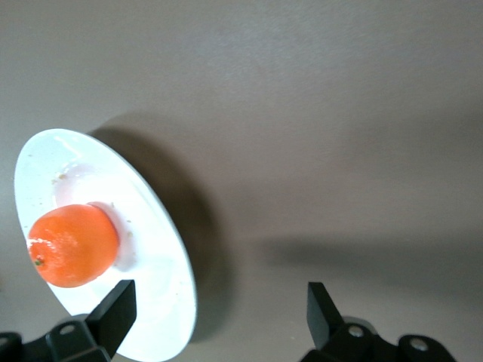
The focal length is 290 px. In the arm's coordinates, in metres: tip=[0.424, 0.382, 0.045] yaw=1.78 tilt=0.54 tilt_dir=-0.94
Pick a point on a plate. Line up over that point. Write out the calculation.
Plate: at (64, 167)
Going straight down, the gripper lands at: (261, 246)
Error right in the picture ≈ -0.181 m
Error up in the picture ≈ 0.042 m
Picture right, in the arm's axes = (cos(yaw), sin(yaw)) = (cos(1.78), sin(1.78)) = (-0.208, 0.978)
Picture up, in the arm's axes = (-sin(yaw), cos(yaw)) = (-0.978, -0.208)
Move = error right * picture right + error up * picture up = -0.181 * (-0.208, 0.978) + 0.042 * (-0.978, -0.208) = (-0.003, -0.186) m
Goal = tip + move = (0.424, 0.382) + (-0.003, -0.186) = (0.421, 0.196) m
Distance to move = sqrt((-0.003)^2 + (-0.186)^2) = 0.186 m
Lined up before the move (within 0.02 m)? 0.186 >= 0.02, so no
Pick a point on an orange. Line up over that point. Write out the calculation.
Orange: at (72, 240)
Going straight down, the gripper lands at: (261, 246)
Error right in the picture ≈ -0.147 m
Error up in the picture ≈ -0.010 m (measured parallel to the ground, though from here the point appears above the landing spot)
Picture right, in the arm's axes = (cos(yaw), sin(yaw)) = (cos(1.78), sin(1.78)) = (-0.208, 0.978)
Picture up, in the arm's axes = (-sin(yaw), cos(yaw)) = (-0.978, -0.208)
Move = error right * picture right + error up * picture up = -0.147 * (-0.208, 0.978) + (-0.010) * (-0.978, -0.208) = (0.040, -0.142) m
Goal = tip + move = (0.424, 0.382) + (0.040, -0.142) = (0.464, 0.240) m
Distance to move = sqrt(0.040^2 + (-0.142)^2) = 0.148 m
Lined up before the move (within 0.02 m)? 0.148 >= 0.02, so no
